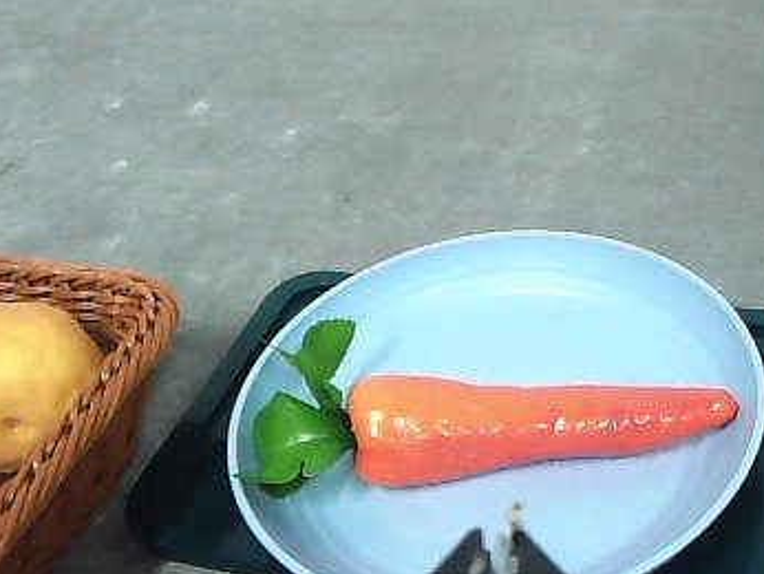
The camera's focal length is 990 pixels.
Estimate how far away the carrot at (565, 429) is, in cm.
35.4
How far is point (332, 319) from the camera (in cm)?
39.2
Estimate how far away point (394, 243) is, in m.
0.50
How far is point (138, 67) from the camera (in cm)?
69.6
